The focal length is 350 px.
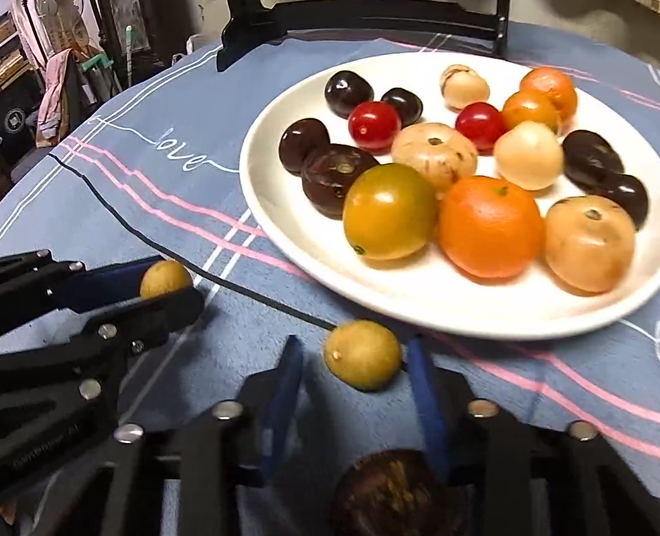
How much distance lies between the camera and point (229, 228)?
186mm

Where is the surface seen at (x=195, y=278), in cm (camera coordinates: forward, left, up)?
(17.0, 7.0, -0.6)

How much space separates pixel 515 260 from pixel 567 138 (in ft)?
0.369

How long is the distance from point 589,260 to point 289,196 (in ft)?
0.460

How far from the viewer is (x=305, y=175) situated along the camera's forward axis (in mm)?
164

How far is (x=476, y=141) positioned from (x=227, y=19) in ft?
4.685

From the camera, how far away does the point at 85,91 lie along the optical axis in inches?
66.82

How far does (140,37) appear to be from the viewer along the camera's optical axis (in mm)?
1103

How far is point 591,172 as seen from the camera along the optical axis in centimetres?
14.4

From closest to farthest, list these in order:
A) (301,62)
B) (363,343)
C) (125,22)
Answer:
(363,343), (301,62), (125,22)

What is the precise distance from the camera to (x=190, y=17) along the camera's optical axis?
1.147 m

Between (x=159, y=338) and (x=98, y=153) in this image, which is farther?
(x=98, y=153)

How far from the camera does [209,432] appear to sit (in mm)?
71

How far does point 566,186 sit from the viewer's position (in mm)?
160

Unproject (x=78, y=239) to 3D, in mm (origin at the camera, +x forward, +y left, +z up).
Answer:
(206, 189, 19)

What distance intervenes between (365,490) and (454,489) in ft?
0.089

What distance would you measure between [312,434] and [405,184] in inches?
3.94

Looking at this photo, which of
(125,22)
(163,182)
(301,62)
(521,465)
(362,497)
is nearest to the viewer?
(521,465)

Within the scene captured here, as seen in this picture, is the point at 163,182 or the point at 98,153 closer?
the point at 163,182

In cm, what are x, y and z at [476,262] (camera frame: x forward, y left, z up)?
(12.4, -5.6, 0.2)

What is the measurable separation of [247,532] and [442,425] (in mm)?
85

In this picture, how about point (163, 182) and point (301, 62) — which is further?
point (301, 62)

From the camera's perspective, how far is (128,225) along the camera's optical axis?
0.203 m
